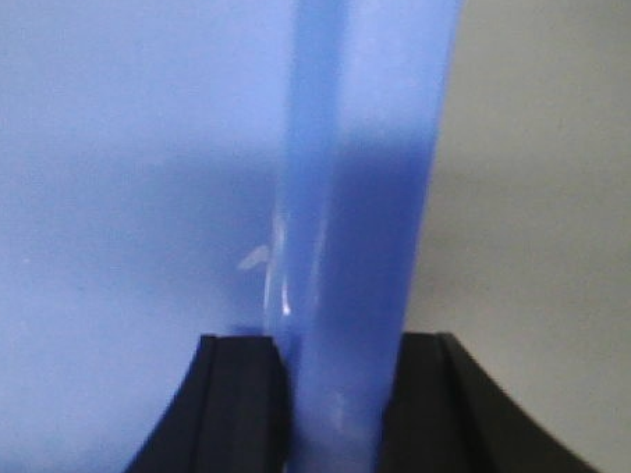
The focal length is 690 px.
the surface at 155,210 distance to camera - 16 cm.
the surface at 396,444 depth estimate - 9 cm.
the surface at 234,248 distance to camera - 17 cm.
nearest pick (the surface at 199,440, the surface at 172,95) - The surface at 199,440.
